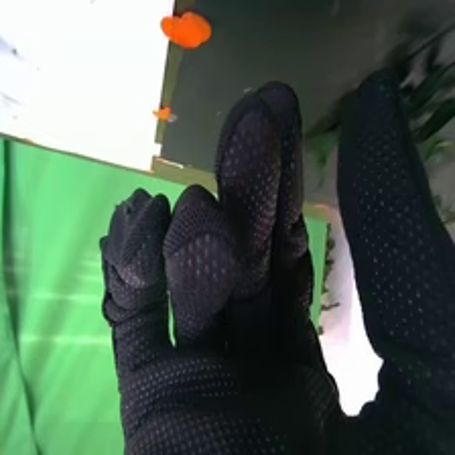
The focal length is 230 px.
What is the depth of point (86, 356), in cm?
106.0
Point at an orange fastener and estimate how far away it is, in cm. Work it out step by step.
Location: (187, 29)
Edges: (163, 30), (210, 30)
Size in the image = 210 - 163 = 47 px
True size ≈ 2.1 cm
Distance from the camera = focal length · true size / size in the image = 230 · 2.1 / 47 = 10.3 cm
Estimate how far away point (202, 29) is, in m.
0.10
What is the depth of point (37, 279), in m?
0.98
